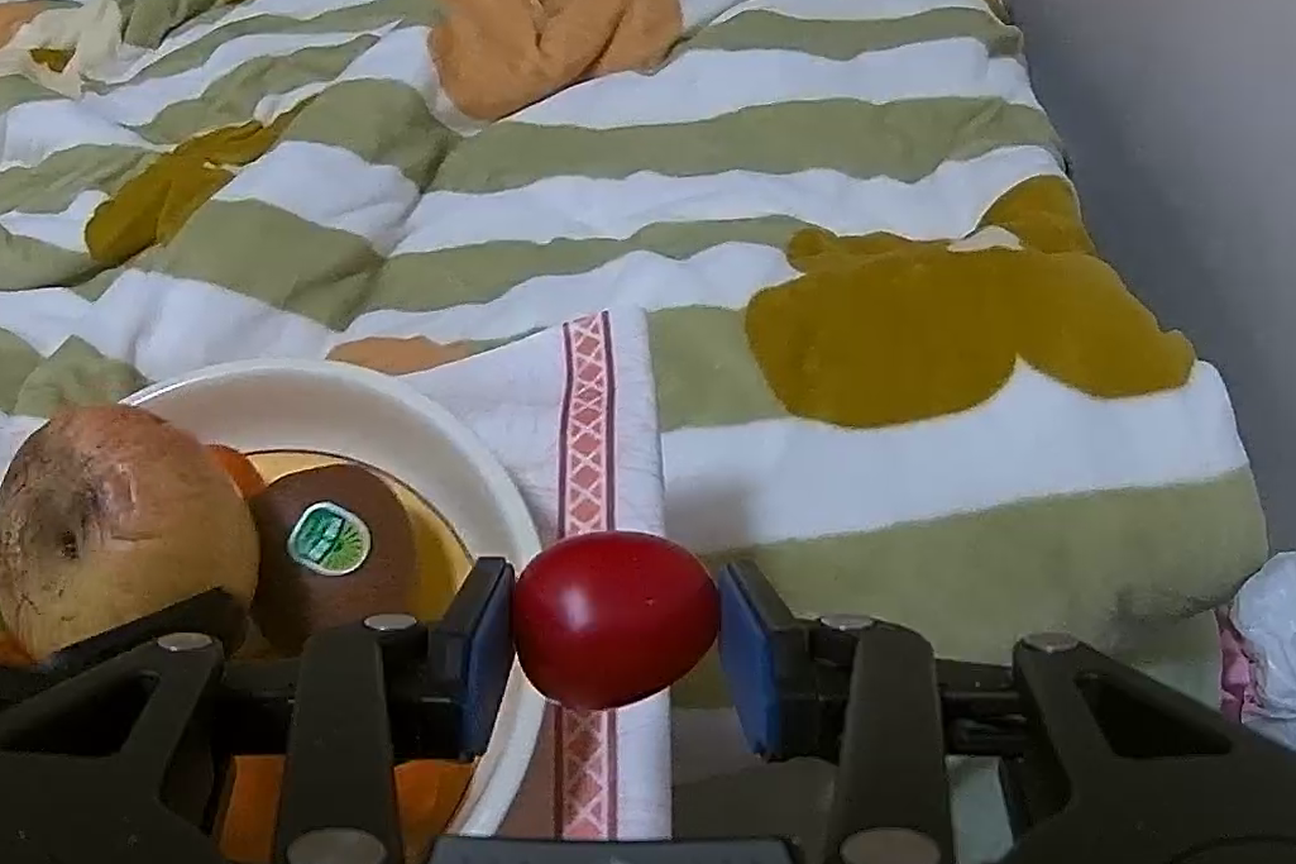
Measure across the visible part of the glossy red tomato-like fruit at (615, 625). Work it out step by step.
Real size ≈ 2.6 cm
Edges: (615, 531), (615, 707)
Size in the image = 707 - 531 = 176 px
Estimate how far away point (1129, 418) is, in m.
0.379
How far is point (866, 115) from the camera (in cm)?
67.0
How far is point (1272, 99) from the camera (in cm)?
55.5
